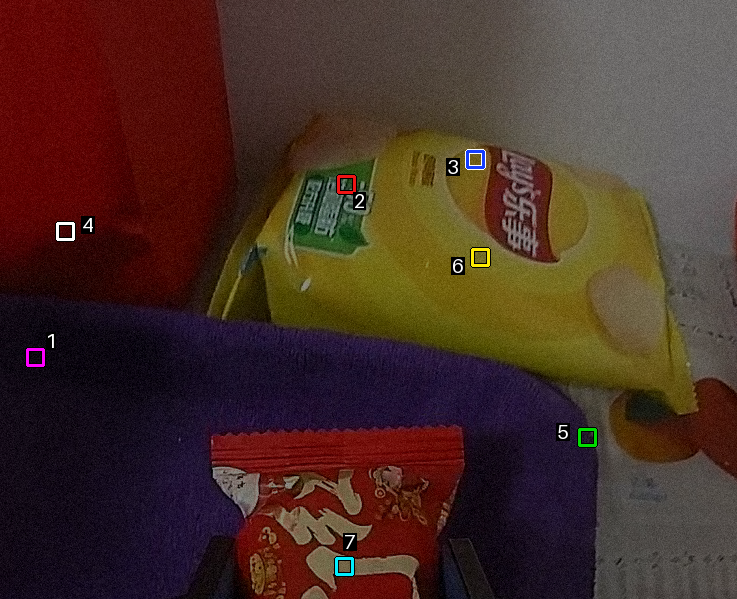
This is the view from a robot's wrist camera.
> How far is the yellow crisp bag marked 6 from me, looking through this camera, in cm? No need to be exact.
21 centimeters
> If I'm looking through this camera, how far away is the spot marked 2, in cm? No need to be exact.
21 centimeters
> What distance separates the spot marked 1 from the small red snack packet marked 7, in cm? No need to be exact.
16 centimeters
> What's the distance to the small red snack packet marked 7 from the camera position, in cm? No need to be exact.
9 centimeters
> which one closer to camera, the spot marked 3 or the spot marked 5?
the spot marked 5
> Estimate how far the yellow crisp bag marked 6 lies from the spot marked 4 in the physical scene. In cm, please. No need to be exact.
14 centimeters
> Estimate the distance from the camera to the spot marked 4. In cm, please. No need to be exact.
17 centimeters
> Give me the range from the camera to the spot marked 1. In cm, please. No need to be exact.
19 centimeters
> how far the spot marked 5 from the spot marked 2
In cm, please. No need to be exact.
12 centimeters
